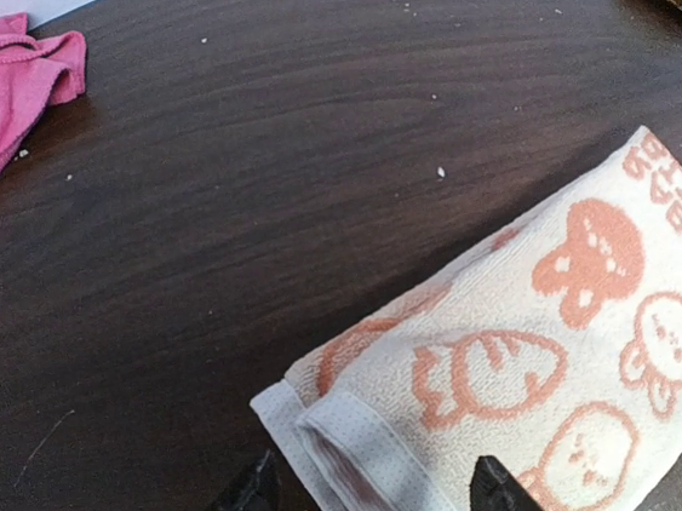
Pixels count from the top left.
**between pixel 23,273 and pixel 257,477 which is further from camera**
Pixel 23,273

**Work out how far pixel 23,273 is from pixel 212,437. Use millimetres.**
Approx. 133 mm

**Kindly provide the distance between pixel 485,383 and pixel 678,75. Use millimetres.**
Approx. 346 mm

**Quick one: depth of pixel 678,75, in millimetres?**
Approx. 248 mm

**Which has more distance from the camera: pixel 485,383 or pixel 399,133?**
Pixel 399,133

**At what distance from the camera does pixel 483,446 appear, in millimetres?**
Approx. 111 mm

